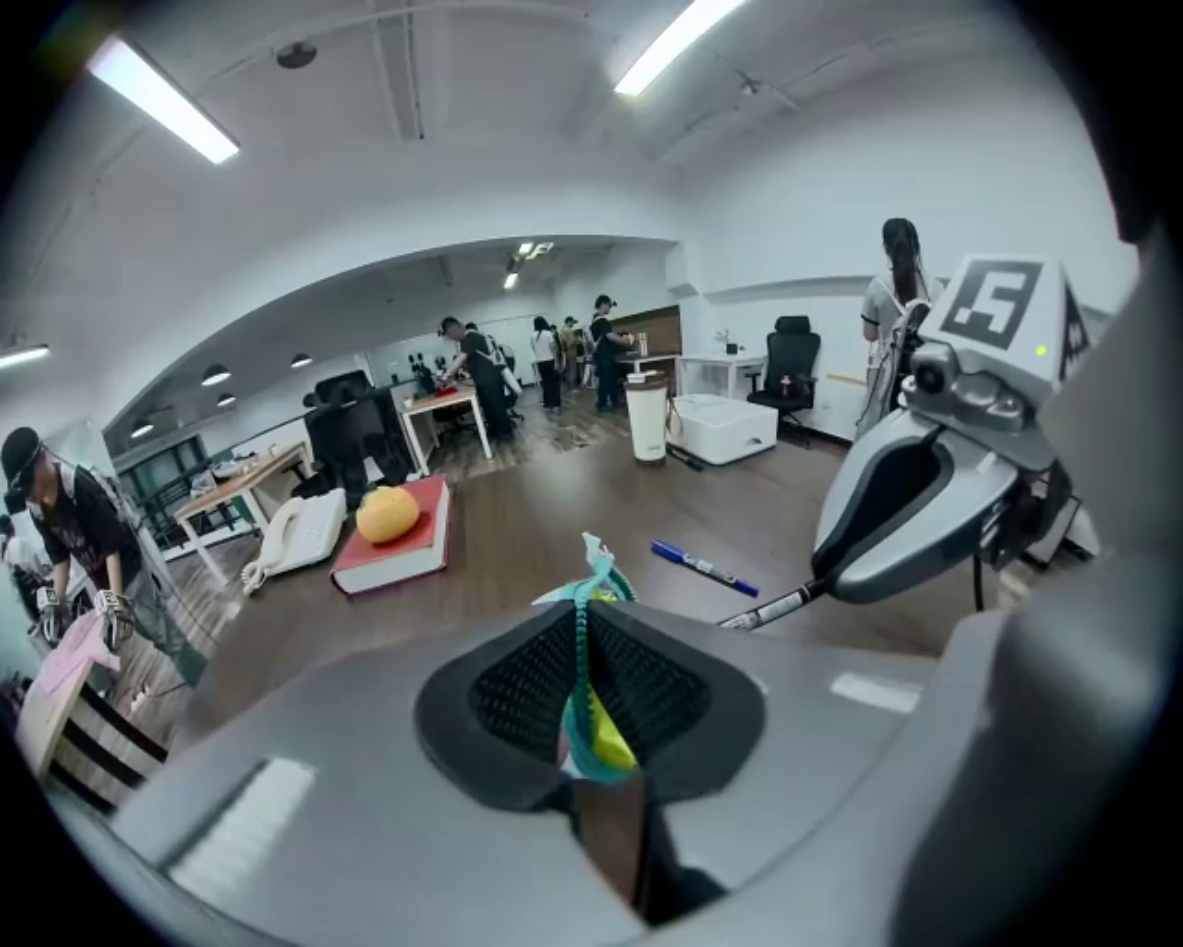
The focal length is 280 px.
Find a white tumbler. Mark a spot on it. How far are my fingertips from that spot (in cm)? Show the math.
Where the fingertips would meet: at (602, 595), depth ≈ 11.0 cm
White tumbler: at (647, 393), depth ≈ 51.7 cm
Forward = object depth - fingertip depth = 51.7 - 11.0 = 40.7 cm
Right of the fingertips ≈ 11.6 cm
Down from the fingertips ≈ -19.8 cm
Distance = sqrt(forward^2 + right^2 + down^2) = sqrt(40.7^2 + 11.6^2 + (-19.8)^2) = 46.7 cm
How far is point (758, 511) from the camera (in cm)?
38.7
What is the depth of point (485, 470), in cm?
265.2
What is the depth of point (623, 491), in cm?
50.7
